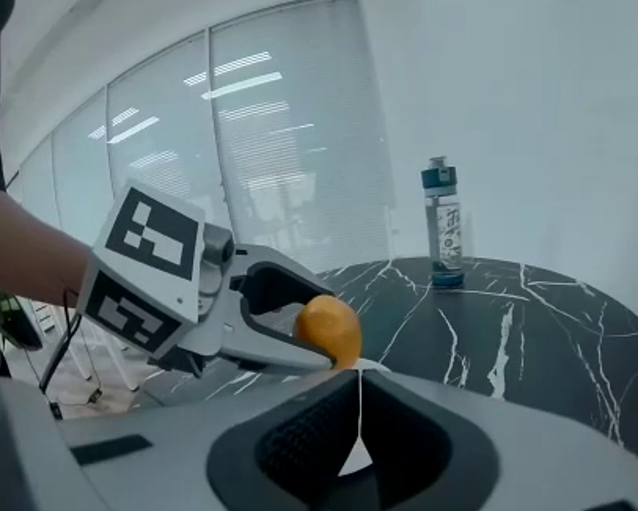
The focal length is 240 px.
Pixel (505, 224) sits 26 in from the camera.
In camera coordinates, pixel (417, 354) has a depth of 11 in.
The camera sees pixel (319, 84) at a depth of 52 in.
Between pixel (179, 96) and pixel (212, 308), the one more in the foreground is pixel (212, 308).
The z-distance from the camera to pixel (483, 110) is 25 in.
